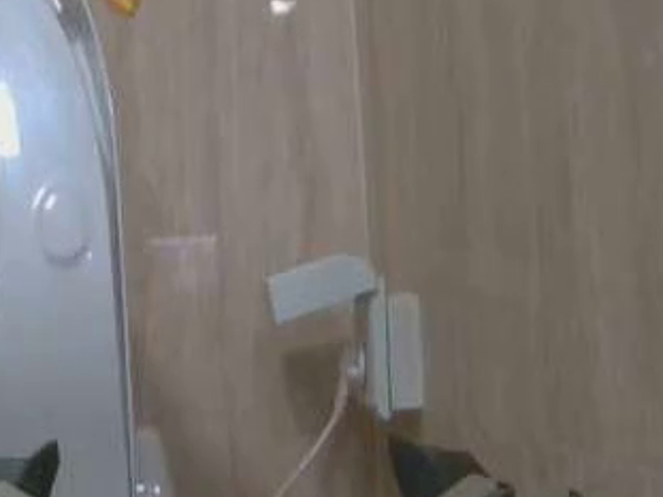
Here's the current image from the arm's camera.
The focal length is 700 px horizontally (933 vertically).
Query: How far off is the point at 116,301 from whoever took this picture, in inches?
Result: 17.3 inches
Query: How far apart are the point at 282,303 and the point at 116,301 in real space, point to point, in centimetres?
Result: 27.2 centimetres
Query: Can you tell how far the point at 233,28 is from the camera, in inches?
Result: 32.8 inches
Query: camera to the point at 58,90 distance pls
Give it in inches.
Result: 19.2 inches
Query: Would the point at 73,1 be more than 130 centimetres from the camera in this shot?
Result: no
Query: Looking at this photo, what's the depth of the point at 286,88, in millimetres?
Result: 830 millimetres
